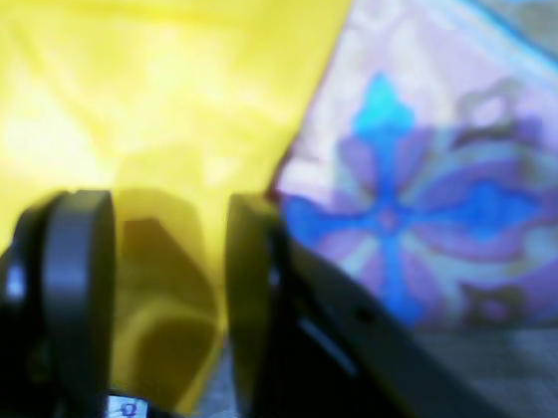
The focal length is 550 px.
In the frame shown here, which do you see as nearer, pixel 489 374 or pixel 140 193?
pixel 140 193

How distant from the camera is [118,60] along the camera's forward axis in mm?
137

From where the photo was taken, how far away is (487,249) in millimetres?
137

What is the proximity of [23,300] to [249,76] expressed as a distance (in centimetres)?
8.2

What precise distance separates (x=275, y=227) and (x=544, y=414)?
91.5 centimetres

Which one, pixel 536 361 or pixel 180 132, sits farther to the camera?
pixel 536 361

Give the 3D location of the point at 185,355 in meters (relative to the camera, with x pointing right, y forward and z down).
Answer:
(-0.023, 0.132, 0.037)

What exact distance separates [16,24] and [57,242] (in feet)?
0.28

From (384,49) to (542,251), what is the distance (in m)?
0.06

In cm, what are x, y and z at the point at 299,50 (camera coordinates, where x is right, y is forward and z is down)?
(0.4, 14.0, -3.8)

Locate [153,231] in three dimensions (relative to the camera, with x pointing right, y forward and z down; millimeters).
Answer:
(-31, 133, 6)

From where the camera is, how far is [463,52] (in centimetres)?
14.1

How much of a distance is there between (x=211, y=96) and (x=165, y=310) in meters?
0.05

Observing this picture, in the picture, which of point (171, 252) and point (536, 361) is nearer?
point (171, 252)

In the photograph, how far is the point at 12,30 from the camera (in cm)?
13.6

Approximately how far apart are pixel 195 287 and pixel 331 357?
62 mm

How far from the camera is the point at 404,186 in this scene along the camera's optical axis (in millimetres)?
138

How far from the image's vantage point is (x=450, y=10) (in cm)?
14.2

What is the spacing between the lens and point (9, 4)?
0.14m

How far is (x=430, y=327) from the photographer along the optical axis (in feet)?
0.45

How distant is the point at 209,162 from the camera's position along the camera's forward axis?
135 mm
